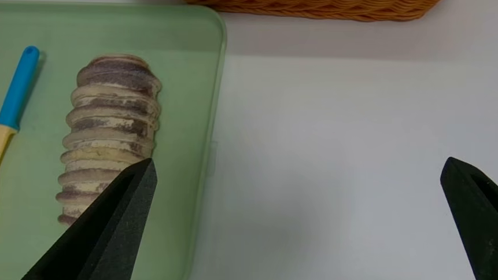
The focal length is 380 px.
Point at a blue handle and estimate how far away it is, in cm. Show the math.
Location: (29, 58)
Edges: (7, 126), (30, 45)
Span in pixels = sqrt((30 - 7)^2 + (126 - 45)^2) = 84 px
Physical span ≈ 7.7 cm
Depth = focal length * physical span / span in pixels = 380 * 7.7 / 84 = 34.8 cm
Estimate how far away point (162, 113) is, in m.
0.325
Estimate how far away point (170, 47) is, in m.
0.344
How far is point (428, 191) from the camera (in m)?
0.289
